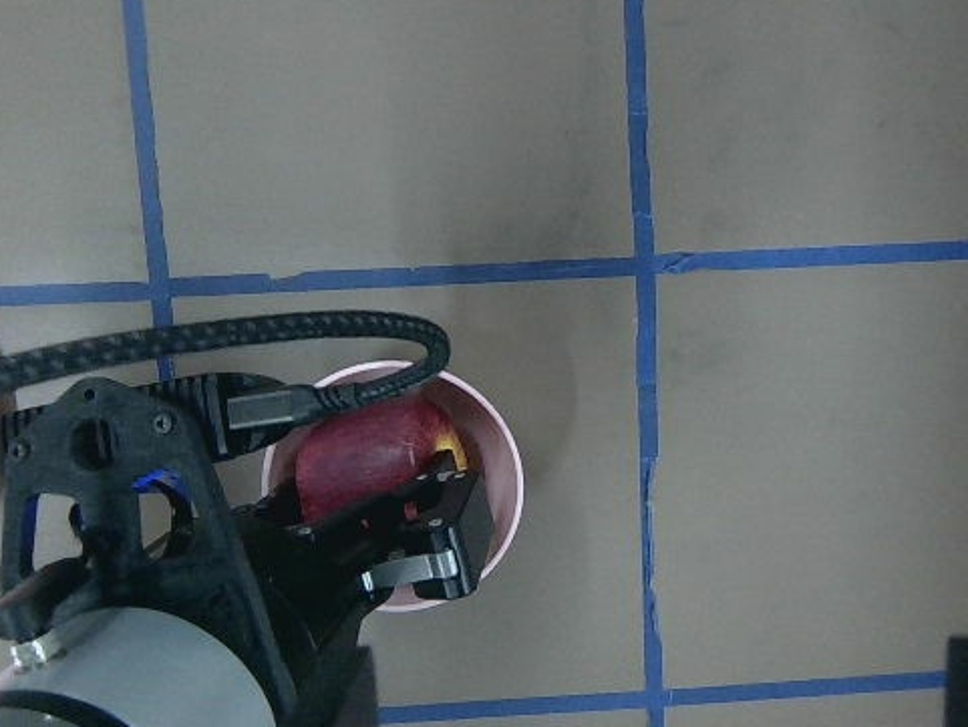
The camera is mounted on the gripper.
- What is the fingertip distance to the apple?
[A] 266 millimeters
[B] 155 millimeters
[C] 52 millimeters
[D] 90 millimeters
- A
